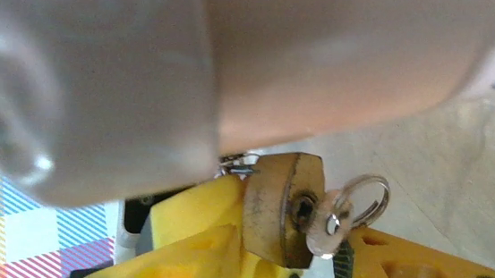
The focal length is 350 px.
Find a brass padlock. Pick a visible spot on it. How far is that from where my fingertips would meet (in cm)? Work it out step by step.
Where the fingertips would meet: pixel (286, 243), depth ≈ 9.3 cm
Brass padlock: pixel (285, 188), depth ≈ 9.4 cm
Ahead = object depth - fingertip depth = 9.4 - 9.3 = 0.1 cm
Right of the fingertips ≈ 0.0 cm
Down from the fingertips ≈ -1.4 cm
Distance = sqrt(ahead^2 + right^2 + down^2) = sqrt(0.1^2 + 0.0^2 + (-1.4)^2) = 1.4 cm
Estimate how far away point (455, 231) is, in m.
0.107
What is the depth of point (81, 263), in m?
0.671
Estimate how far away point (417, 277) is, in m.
0.072
